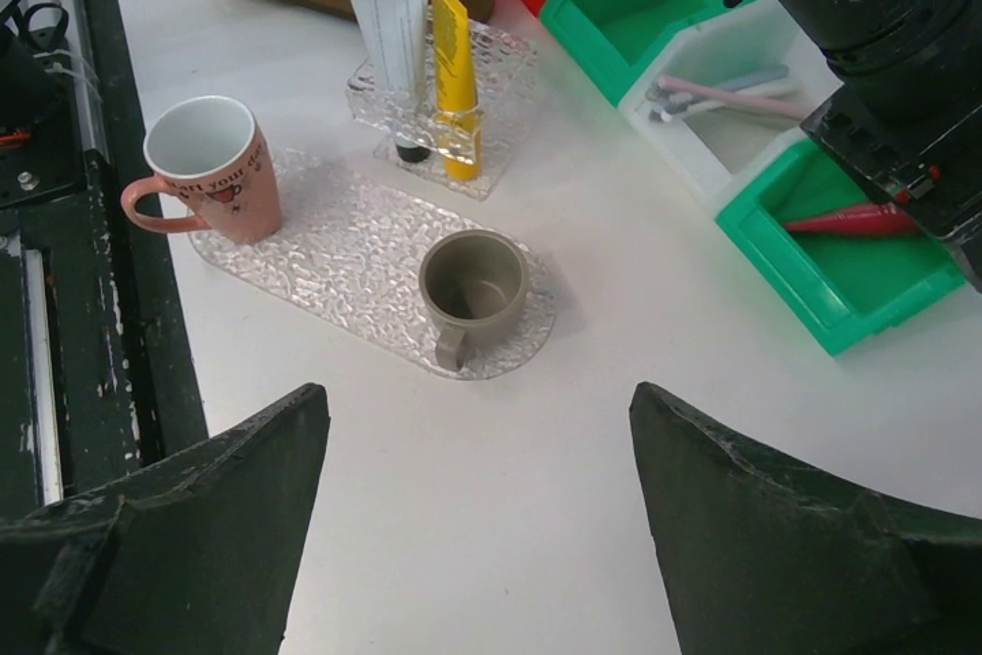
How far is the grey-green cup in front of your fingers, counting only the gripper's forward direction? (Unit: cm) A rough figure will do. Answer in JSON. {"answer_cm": 20}
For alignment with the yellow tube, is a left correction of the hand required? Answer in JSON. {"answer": true}
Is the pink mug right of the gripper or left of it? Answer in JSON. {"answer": "left"}
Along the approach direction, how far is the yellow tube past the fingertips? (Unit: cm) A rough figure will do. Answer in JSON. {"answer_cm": 27}
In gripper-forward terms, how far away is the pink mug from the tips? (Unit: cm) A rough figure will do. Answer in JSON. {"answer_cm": 26}
